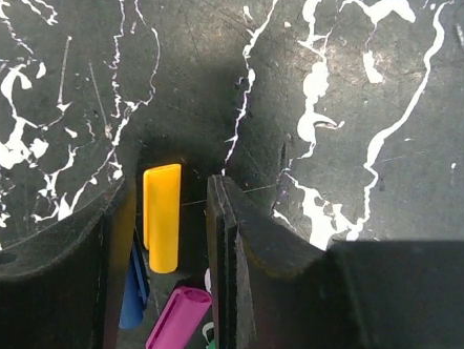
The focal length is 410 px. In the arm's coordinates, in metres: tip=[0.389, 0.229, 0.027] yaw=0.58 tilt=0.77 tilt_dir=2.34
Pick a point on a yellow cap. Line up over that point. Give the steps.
Yellow cap: pixel (162, 214)
Where the gripper would land: (171, 181)
Offset right in the picture ≈ -0.003 m
Offset up in the picture ≈ -0.012 m
Picture right, in the arm's axes = (cos(yaw), sin(yaw)) = (cos(0.58), sin(0.58)) = (0.836, 0.548)
Picture up, in the arm's axes = (-sin(yaw), cos(yaw)) = (-0.548, 0.836)
Move = offset right * picture right + offset up * picture up = -0.003 * (0.836, 0.548) + (-0.012) * (-0.548, 0.836) = (0.004, -0.012) m
New position = tip + move = (0.389, 0.229) + (0.004, -0.012) = (0.393, 0.217) m
Length of the move = sqrt(0.004^2 + (-0.012)^2) = 0.013 m
Lined up before the move (within 0.02 m)? 0.013 < 0.02, so yes
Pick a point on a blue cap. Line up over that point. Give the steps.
Blue cap: pixel (134, 284)
Where the gripper would land: (171, 181)
Offset right in the picture ≈ -0.015 m
Offset up in the picture ≈ -0.043 m
Picture right, in the arm's axes = (cos(yaw), sin(yaw)) = (cos(0.58), sin(0.58)) = (0.836, 0.548)
Picture up, in the arm's axes = (-sin(yaw), cos(yaw)) = (-0.548, 0.836)
Move = offset right * picture right + offset up * picture up = -0.015 * (0.836, 0.548) + (-0.043) * (-0.548, 0.836) = (0.011, -0.044) m
New position = tip + move = (0.389, 0.229) + (0.011, -0.044) = (0.400, 0.185) m
Length of the move = sqrt(0.011^2 + (-0.044)^2) = 0.045 m
Lined up before the move (within 0.02 m)? 0.045 >= 0.02, so no
